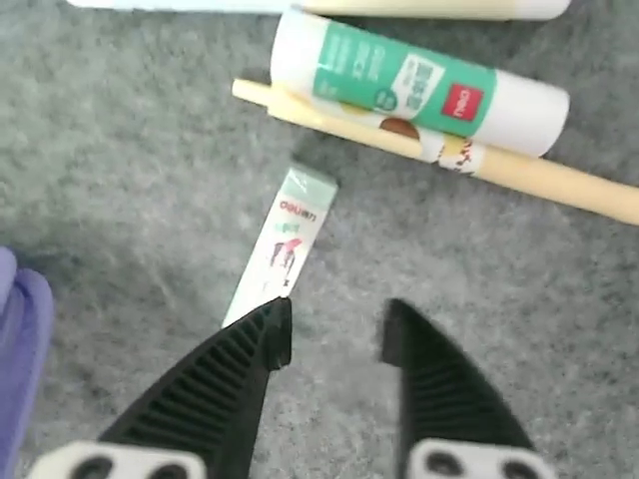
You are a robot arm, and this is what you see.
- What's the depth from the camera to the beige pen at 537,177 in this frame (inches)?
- I'd say 5.5 in.
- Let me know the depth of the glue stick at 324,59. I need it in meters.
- Roughly 0.127 m.
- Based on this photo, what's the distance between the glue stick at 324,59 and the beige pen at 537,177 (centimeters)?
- Approximately 7.3 cm.
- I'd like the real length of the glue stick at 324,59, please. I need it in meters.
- Looks like 0.086 m.
